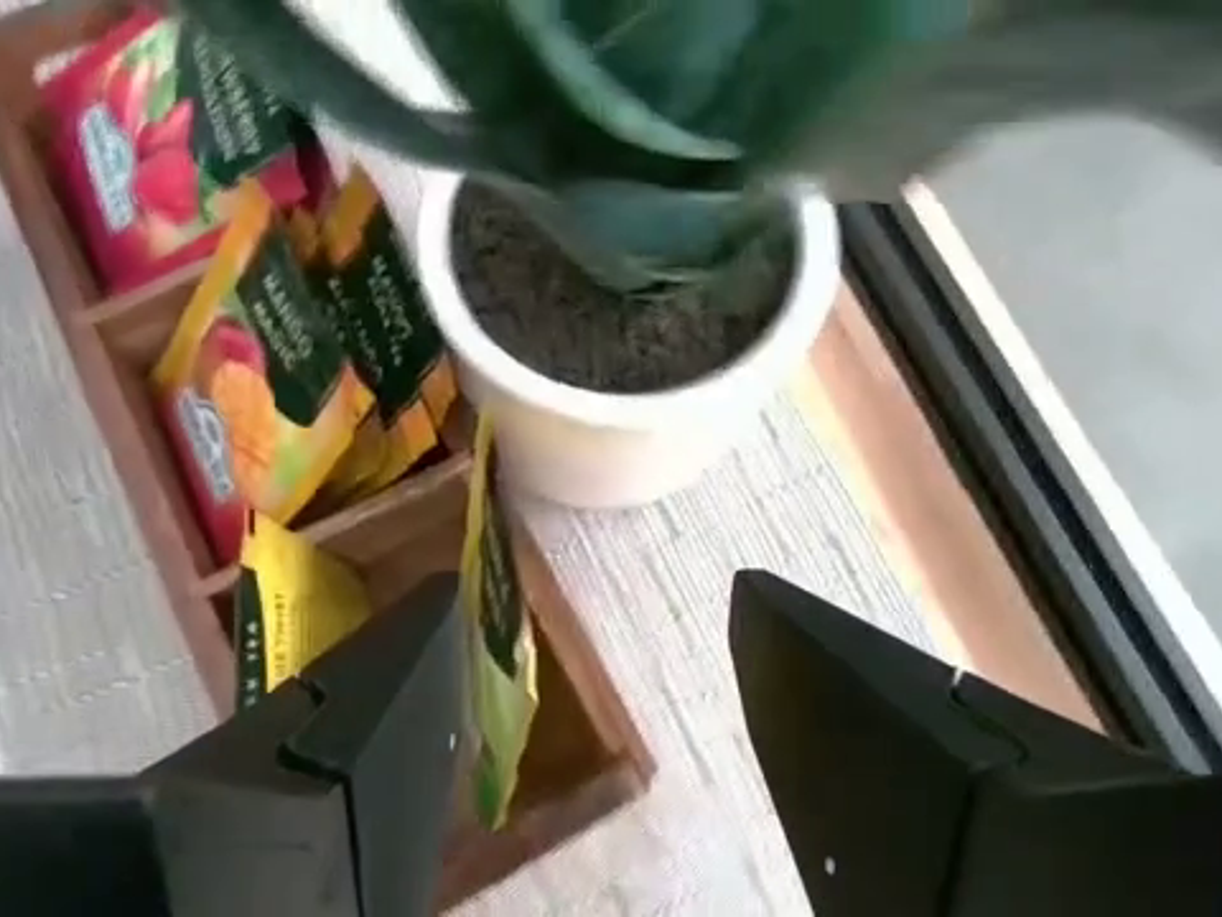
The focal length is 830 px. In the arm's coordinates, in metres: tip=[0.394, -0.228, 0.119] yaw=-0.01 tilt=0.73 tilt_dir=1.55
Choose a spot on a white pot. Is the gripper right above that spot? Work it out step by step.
White pot: pixel (622, 360)
Where the gripper would land: (580, 671)
Error right in the image ≈ 0.008 m
Error up in the image ≈ 0.062 m
Image right, in the arm's axes = (cos(yaw), sin(yaw)) = (cos(-0.01), sin(-0.01)) = (1.000, -0.010)
Image up, in the arm's axes = (-sin(yaw), cos(yaw)) = (0.010, 1.000)
Move = error right × image right + error up × image up = 0.008 × (1.000, -0.010) + 0.062 × (0.010, 1.000) = (0.009, 0.062) m
Goal = tip + move = (0.394, -0.228) + (0.009, 0.062) = (0.403, -0.166) m
Distance to move = √(0.009² + 0.062²) = 0.063 m
Lined up (within 0.02 m)? 0.063 ≥ 0.02, so no
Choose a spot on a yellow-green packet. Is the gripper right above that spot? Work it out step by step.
Yellow-green packet: pixel (500, 640)
Where the gripper would land: (580, 671)
Error right in the image ≈ -0.017 m
Error up in the image ≈ 0.001 m
Image right, in the arm's axes = (cos(yaw), sin(yaw)) = (cos(-0.01), sin(-0.01)) = (1.000, -0.010)
Image up, in the arm's axes = (-sin(yaw), cos(yaw)) = (0.010, 1.000)
Move = error right × image right + error up × image up = -0.017 × (1.000, -0.010) + 0.001 × (0.010, 1.000) = (-0.017, 0.001) m
Goal = tip + move = (0.394, -0.228) + (-0.017, 0.001) = (0.377, -0.227) m
Distance to move = √((-0.017)² + 0.001²) = 0.017 m
Lined up (within 0.02 m)? 0.017 < 0.02, so yes
